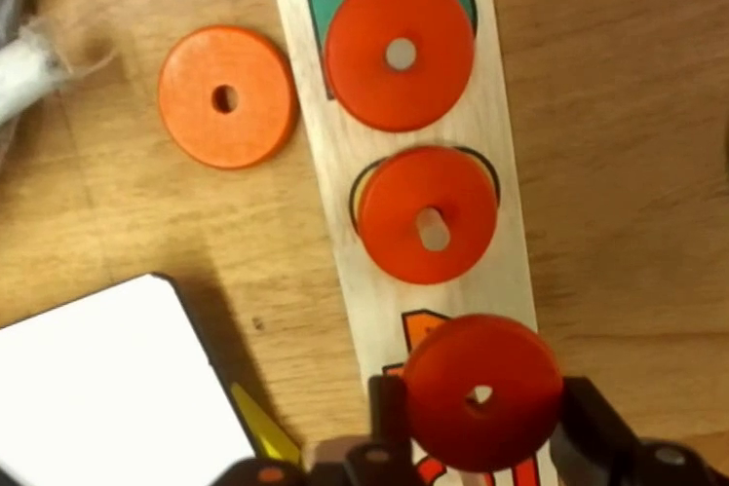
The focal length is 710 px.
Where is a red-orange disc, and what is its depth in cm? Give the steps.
Pixel: (481, 351)
Endpoints: (475, 314), (492, 470)
Apparent size = sqrt((492 - 475)**2 + (470 - 314)**2) = 157 px
Actual size ~ 3.5 cm
Depth = focal length * actual size / apparent size = 710 * 3.5 / 157 = 15.8 cm
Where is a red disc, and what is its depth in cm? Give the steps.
Pixel: (430, 177)
Endpoints: (358, 215), (496, 215)
Apparent size = 496 - 358 = 138 px
Actual size ~ 3.8 cm
Depth = focal length * actual size / apparent size = 710 * 3.8 / 138 = 19.6 cm
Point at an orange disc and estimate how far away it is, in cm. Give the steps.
Pixel: (226, 83)
Endpoints: (227, 26), (227, 168)
Apparent size = 168 - 26 = 142 px
Actual size ~ 3.6 cm
Depth = focal length * actual size / apparent size = 710 * 3.6 / 142 = 18.0 cm
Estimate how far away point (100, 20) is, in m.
0.192
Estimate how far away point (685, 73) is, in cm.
19.6
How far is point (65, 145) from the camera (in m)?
0.202
